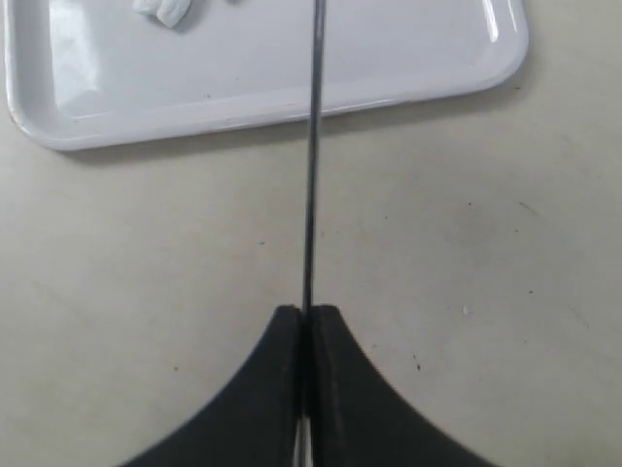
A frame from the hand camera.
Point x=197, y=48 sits 10 inches from the camera.
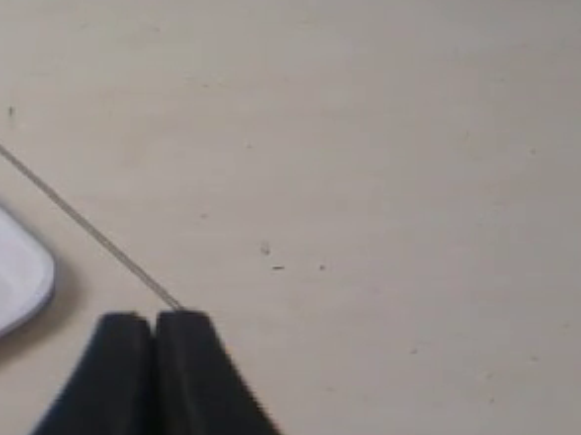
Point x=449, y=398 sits 14 inches from the camera.
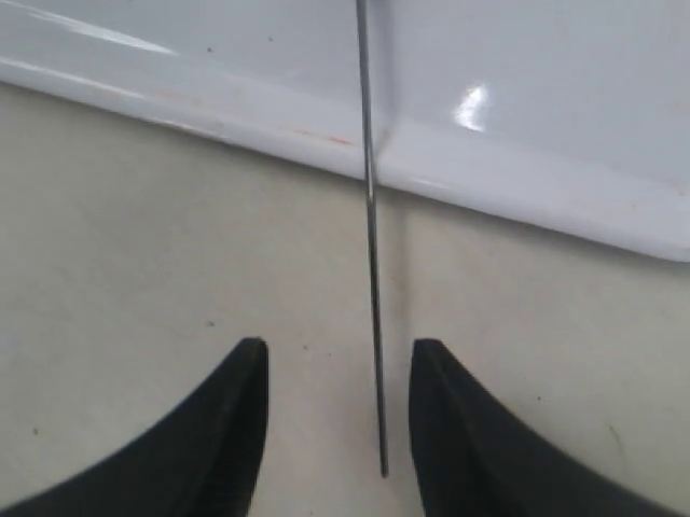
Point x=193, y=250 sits 6 inches from the camera.
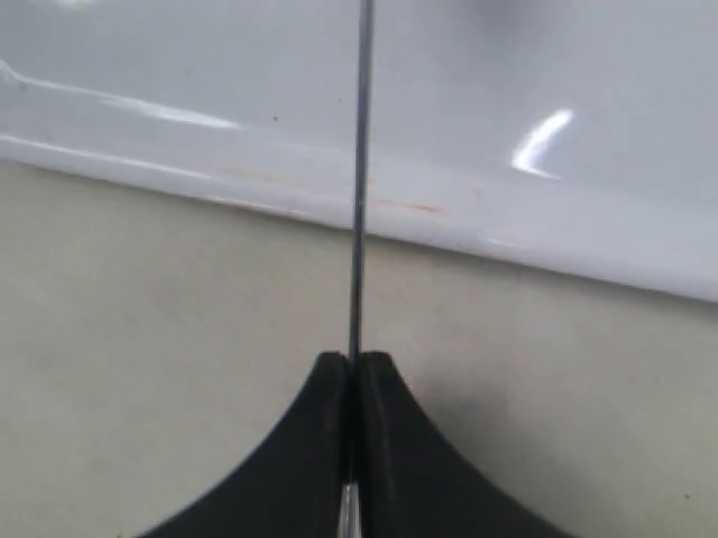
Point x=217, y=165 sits 5 inches from the camera.
